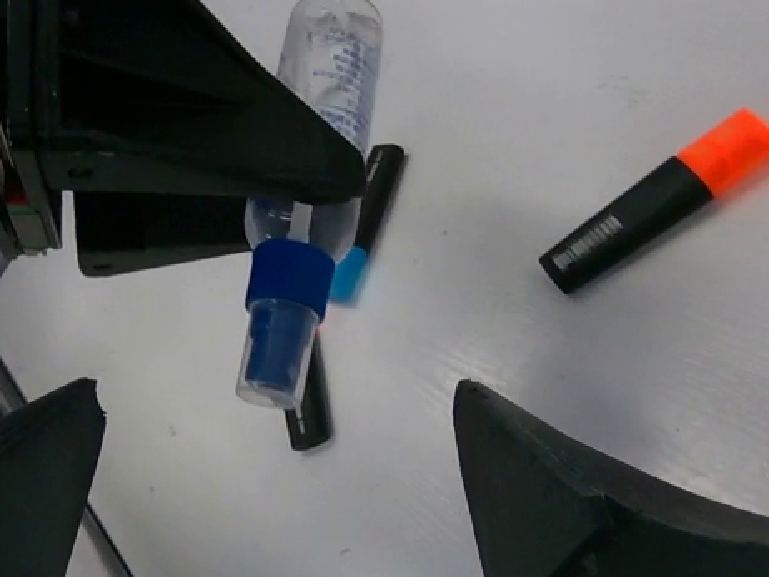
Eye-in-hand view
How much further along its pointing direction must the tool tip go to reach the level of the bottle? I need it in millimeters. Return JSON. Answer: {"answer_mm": 96}
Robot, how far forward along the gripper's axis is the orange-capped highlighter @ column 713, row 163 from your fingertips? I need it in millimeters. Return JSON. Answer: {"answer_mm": 143}
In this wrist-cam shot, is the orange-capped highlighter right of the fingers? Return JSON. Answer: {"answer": true}
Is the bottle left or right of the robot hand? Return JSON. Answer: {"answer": "right"}
